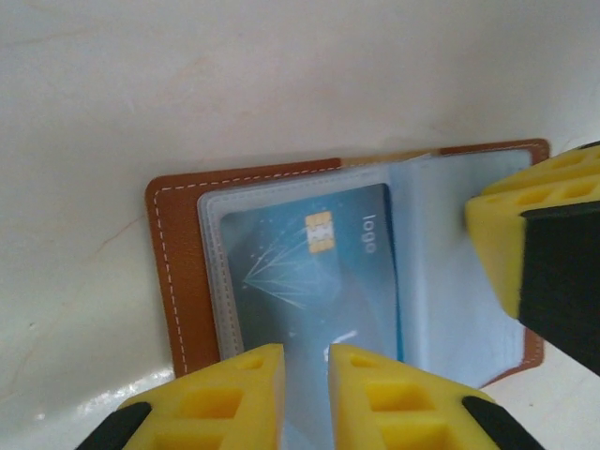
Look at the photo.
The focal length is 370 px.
Operator: the camera and pixel (x=323, y=264) less than 26 centimetres apart?
Robot: Yes
Operator: What's the z-distance of pixel (x=544, y=190) from the camera? Tell me briefly.
Robot: 10.9 centimetres.
Operator: Quick check: how far is pixel (x=511, y=399) from pixel (x=544, y=190)? Tell me briefly.
Robot: Best guess: 12.0 centimetres.
